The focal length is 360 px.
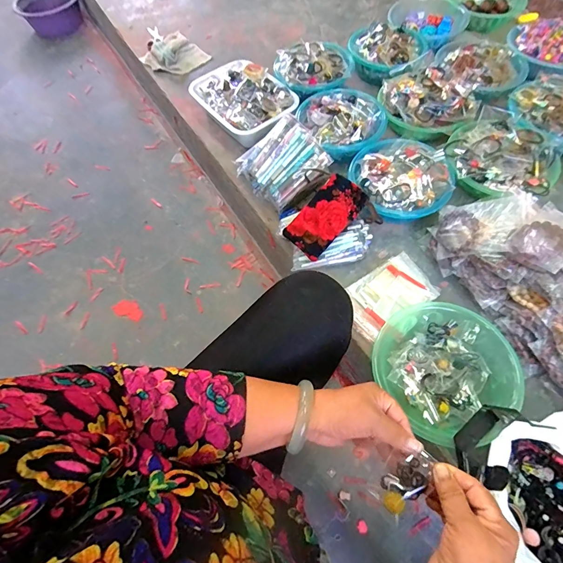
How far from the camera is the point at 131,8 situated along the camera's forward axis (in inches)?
54.44

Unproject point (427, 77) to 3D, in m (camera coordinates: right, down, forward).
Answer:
(0.361, -0.504, 0.882)

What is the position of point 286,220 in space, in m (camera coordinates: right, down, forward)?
(0.012, -0.136, 0.788)

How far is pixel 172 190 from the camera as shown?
1176mm

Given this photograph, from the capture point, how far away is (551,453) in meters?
0.548

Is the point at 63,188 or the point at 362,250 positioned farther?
the point at 63,188

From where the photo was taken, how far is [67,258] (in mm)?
1067

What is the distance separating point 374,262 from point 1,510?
28.15 inches

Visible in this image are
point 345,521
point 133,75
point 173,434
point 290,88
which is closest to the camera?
point 173,434

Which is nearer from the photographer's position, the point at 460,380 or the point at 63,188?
the point at 460,380

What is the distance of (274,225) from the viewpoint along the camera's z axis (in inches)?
33.60

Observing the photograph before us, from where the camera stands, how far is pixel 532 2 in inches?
46.12

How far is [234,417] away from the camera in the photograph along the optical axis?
0.350 metres

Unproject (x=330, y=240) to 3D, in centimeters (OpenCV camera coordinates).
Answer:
(10.0, -8.5, 73.4)

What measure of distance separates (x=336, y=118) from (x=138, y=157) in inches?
29.58

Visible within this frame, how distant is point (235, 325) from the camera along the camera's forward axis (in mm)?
463

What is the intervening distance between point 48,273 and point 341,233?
865mm

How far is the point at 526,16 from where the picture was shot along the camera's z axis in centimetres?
116.1

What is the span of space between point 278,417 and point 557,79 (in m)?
1.120

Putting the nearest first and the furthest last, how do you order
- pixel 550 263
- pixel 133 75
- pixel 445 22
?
pixel 550 263 → pixel 445 22 → pixel 133 75

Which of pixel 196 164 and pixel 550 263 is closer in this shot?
pixel 550 263

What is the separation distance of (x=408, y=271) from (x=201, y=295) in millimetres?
541

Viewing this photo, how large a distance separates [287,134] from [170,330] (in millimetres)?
574
